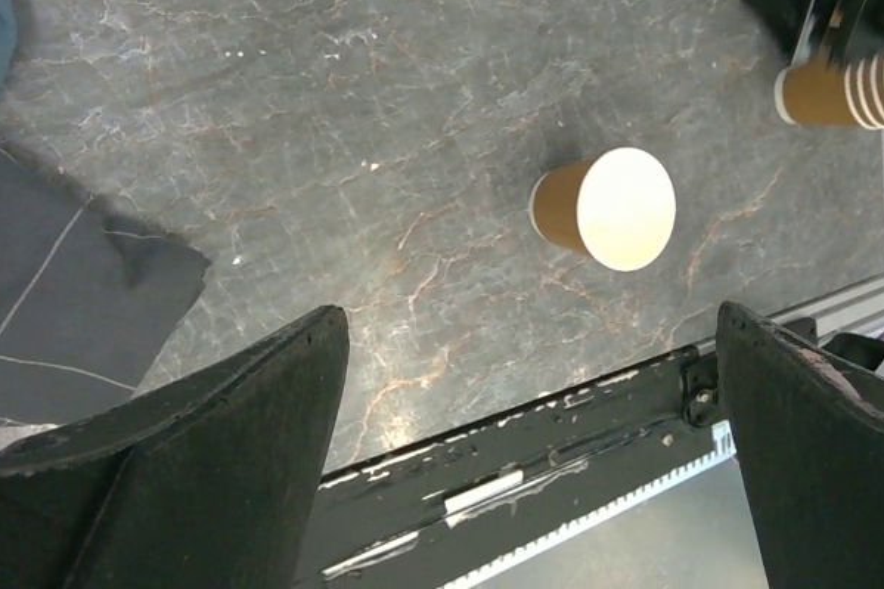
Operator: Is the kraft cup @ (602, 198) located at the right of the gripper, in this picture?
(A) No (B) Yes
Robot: B
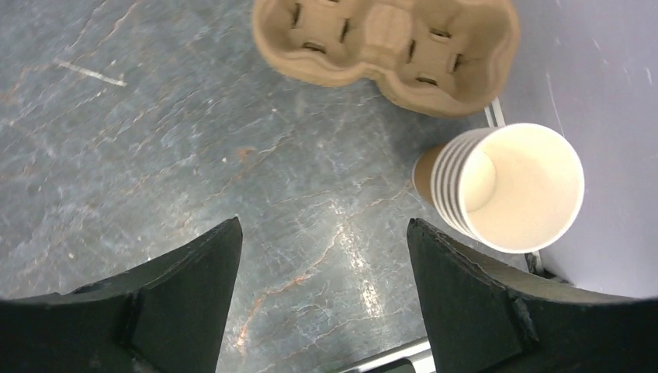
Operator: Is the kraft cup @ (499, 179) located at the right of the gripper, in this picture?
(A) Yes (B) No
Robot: A
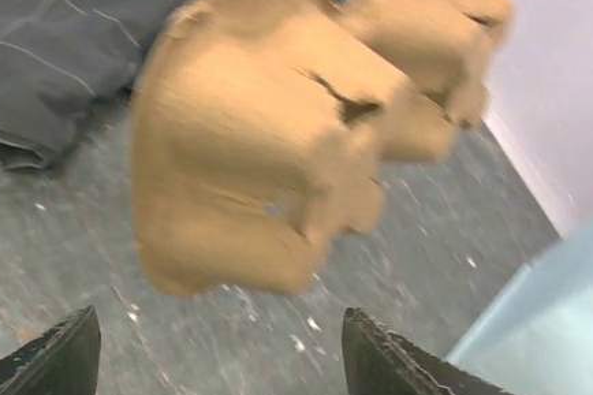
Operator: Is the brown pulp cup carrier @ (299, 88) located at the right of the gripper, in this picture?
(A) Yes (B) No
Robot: A
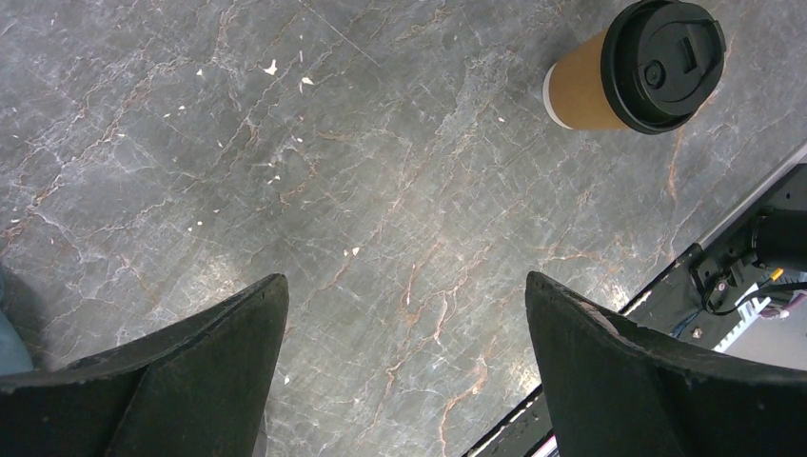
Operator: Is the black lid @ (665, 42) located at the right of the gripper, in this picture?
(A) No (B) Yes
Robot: B
